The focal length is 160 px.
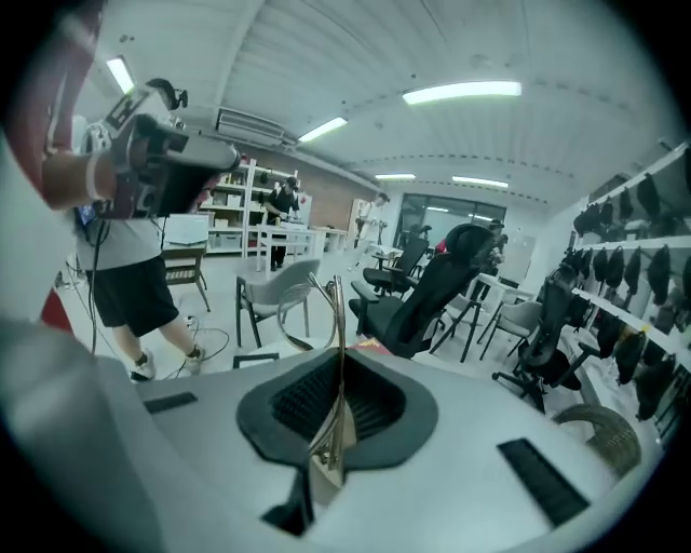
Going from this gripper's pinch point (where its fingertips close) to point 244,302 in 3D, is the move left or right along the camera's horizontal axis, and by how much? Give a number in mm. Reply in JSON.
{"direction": "left", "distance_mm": 634}

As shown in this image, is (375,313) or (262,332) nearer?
(375,313)

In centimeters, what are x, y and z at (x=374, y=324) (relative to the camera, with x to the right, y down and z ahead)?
(18.1, 33.1, 95.3)

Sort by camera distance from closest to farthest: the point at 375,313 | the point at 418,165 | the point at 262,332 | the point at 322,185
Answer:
the point at 375,313 → the point at 262,332 → the point at 418,165 → the point at 322,185

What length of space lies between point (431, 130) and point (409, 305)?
3.035 m

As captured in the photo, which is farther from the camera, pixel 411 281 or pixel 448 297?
pixel 411 281

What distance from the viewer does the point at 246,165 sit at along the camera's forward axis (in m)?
2.572

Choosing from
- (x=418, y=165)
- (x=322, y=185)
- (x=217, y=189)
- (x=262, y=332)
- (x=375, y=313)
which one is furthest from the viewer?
(x=322, y=185)

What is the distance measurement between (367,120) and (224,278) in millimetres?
3495

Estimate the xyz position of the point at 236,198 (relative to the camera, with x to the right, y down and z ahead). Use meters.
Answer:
(-2.094, -1.406, 2.683)

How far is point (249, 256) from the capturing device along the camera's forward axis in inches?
127.78

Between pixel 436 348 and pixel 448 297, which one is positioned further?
pixel 436 348

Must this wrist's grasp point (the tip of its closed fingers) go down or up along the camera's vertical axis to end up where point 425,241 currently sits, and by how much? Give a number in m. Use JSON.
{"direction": "up", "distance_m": 0.387}

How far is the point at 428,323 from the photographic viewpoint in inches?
32.44

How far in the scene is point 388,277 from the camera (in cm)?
199.8

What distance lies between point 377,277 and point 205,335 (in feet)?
6.084

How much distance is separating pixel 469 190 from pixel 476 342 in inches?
173.53

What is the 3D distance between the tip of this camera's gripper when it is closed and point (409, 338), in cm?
93.2

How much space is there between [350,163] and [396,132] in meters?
2.371

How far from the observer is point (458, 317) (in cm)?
121.7

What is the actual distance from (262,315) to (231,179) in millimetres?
3251

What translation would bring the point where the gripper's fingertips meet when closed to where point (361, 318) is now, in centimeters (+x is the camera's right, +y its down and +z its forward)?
(11.2, 24.8, 88.9)

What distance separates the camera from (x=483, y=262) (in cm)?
64.0

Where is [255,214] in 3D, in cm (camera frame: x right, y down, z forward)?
(-196.6, -123.5, 322.9)

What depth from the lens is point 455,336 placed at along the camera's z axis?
1.681 m

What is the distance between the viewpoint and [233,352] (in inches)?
40.70

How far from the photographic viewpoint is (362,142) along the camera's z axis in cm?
304.7
